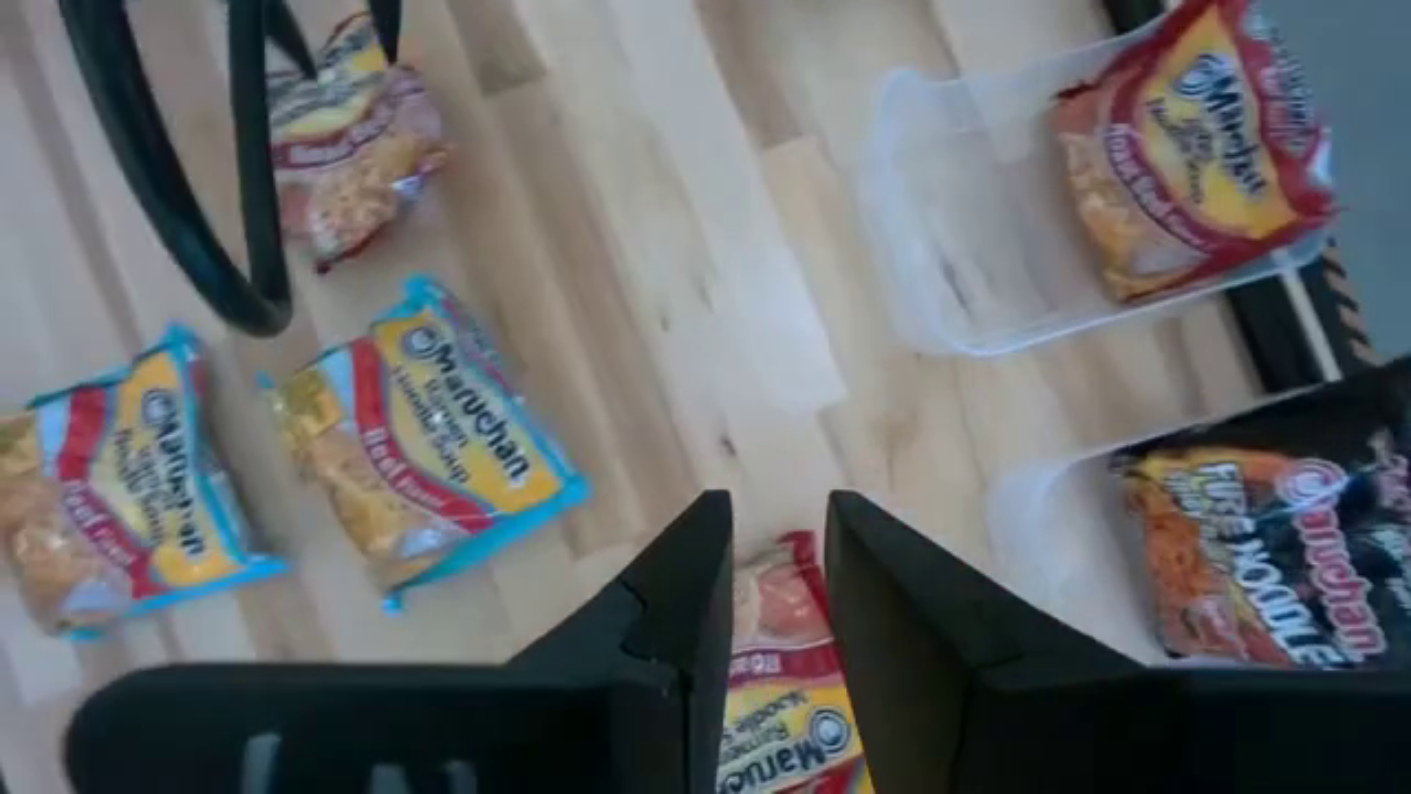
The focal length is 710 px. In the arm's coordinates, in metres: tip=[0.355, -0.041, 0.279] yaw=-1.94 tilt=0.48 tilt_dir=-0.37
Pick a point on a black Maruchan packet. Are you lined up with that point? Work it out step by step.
Black Maruchan packet: pixel (1266, 492)
Going straight down, the gripper lands at: (732, 496)
Offset right in the image ≈ 0.228 m
Offset up in the image ≈ 0.004 m
Image right, in the arm's axes = (cos(yaw), sin(yaw)) = (cos(-1.94), sin(-1.94)) = (-0.361, -0.933)
Image up, in the arm's axes = (-sin(yaw), cos(yaw)) = (0.933, -0.361)
Move = offset right * image right + offset up * image up = 0.228 * (-0.361, -0.933) + 0.004 * (0.933, -0.361) = (-0.079, -0.214) m
New position = tip + move = (0.355, -0.041) + (-0.079, -0.214) = (0.276, -0.255) m
Length of the move = sqrt((-0.079)^2 + (-0.214)^2) = 0.228 m
Lined up (within 0.02 m)? 0.228 >= 0.02, so no
